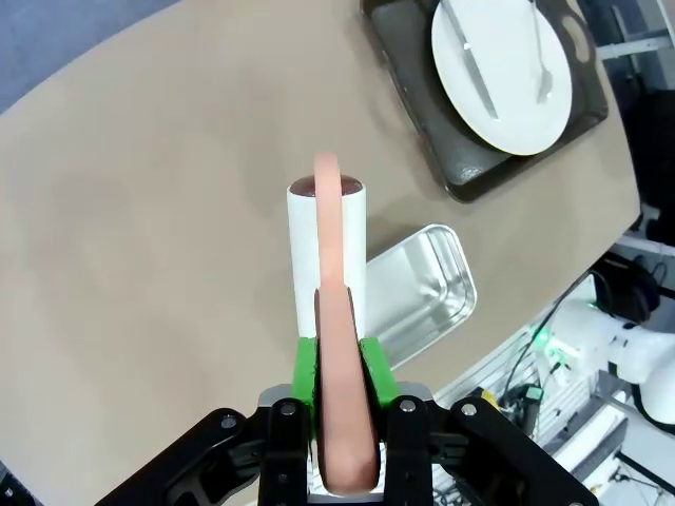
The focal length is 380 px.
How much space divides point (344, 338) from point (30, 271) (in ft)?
1.302

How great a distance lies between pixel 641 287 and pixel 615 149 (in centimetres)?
141.2

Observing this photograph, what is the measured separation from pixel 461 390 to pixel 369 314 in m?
0.392

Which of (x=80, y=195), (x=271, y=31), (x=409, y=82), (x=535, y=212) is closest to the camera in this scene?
(x=80, y=195)

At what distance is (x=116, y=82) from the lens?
332 mm

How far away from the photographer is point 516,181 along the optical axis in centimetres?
49.6

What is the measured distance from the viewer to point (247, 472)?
0.102m

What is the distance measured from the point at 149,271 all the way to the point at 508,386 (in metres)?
0.742

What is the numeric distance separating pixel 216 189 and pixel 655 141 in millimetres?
1886

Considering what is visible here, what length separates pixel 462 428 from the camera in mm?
99

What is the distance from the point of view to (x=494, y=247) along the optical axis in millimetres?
501

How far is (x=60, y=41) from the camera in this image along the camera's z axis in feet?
2.984

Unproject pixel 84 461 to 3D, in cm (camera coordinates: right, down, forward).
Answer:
(-33.6, 27.0, 38.1)

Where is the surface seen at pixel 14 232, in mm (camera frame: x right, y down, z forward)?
(-362, -30, 321)

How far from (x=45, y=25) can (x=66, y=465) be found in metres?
1.373

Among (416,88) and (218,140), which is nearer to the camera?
(218,140)

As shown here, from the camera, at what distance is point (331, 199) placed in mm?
169

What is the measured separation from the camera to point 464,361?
51.9cm

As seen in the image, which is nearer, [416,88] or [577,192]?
[416,88]

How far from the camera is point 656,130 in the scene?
1.267 meters

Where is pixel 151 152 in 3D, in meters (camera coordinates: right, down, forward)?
(-0.194, -0.111, 0.358)

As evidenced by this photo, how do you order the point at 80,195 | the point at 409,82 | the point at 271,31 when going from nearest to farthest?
the point at 80,195, the point at 271,31, the point at 409,82

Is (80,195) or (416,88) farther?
(416,88)
